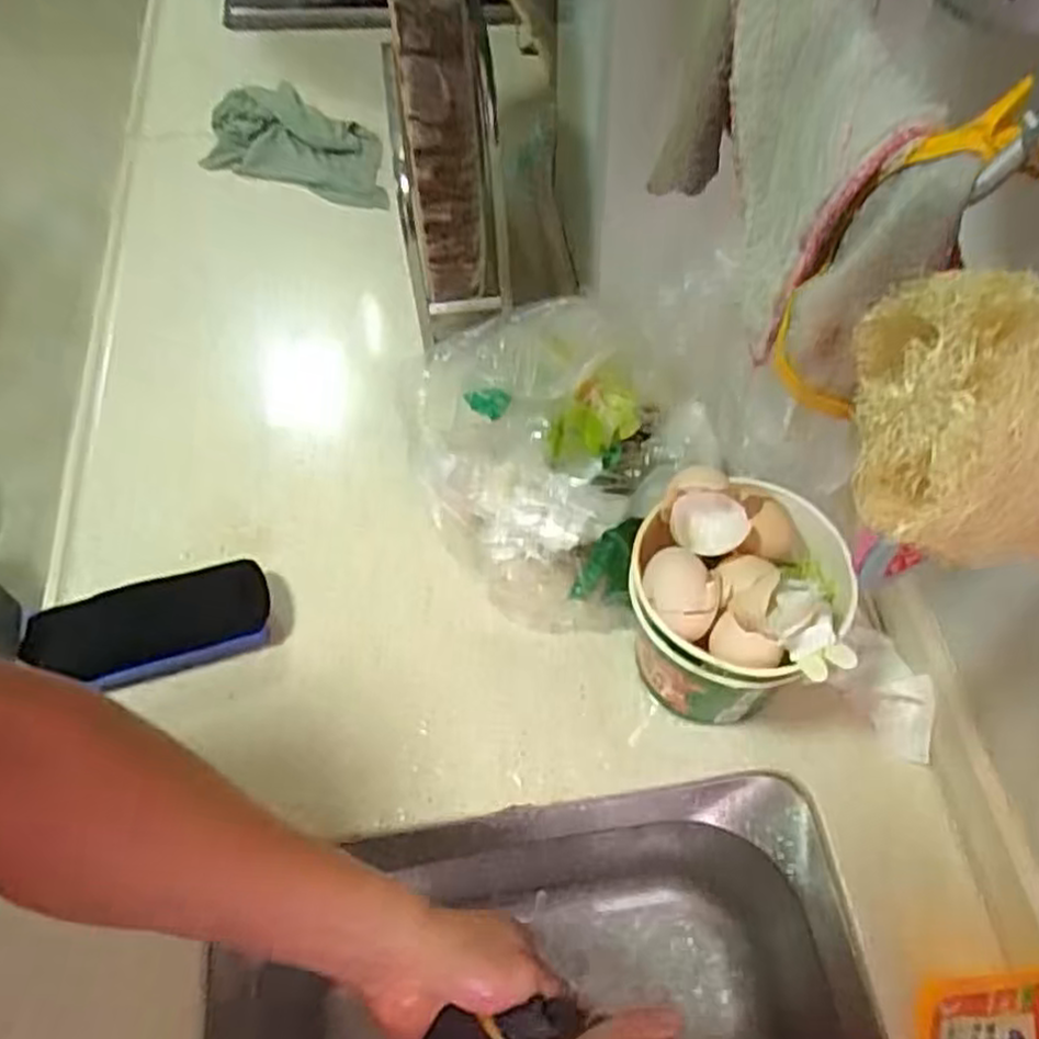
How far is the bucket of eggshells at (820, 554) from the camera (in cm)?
52.7
